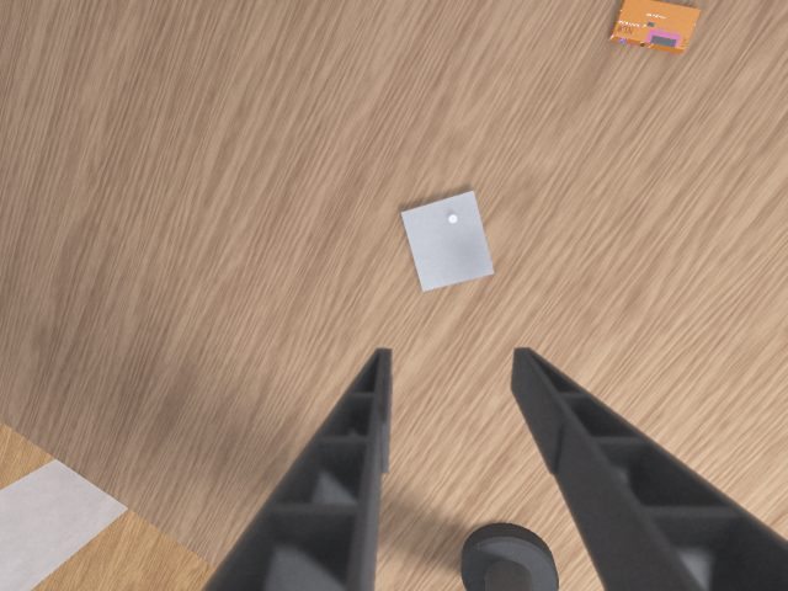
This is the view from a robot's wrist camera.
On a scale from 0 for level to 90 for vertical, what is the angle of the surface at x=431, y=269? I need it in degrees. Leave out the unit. 0
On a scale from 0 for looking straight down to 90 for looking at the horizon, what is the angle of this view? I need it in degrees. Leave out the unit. 15
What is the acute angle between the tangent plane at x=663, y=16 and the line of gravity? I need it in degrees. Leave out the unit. 90
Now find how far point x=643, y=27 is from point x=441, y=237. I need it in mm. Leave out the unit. 205
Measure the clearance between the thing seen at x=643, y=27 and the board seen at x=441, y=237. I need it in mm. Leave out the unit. 144
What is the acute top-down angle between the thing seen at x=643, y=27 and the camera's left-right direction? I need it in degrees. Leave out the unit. 15
